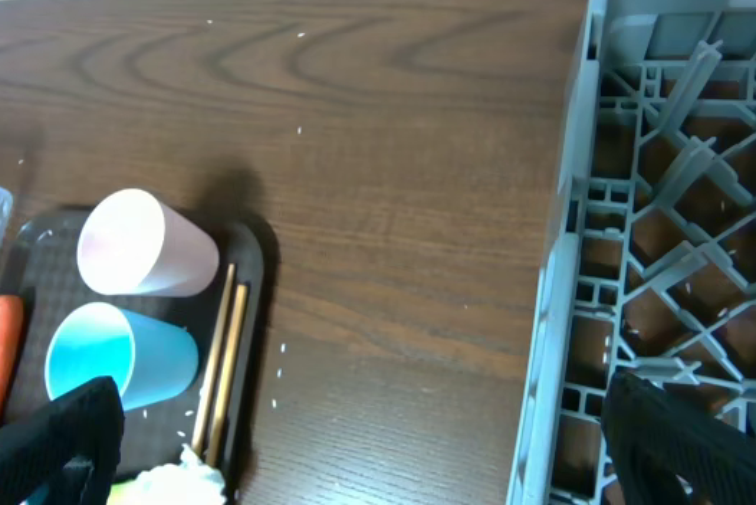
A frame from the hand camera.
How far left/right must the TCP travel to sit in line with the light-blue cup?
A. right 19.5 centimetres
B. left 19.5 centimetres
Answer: B.
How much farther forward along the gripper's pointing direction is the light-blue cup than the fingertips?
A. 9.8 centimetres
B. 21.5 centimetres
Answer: B.
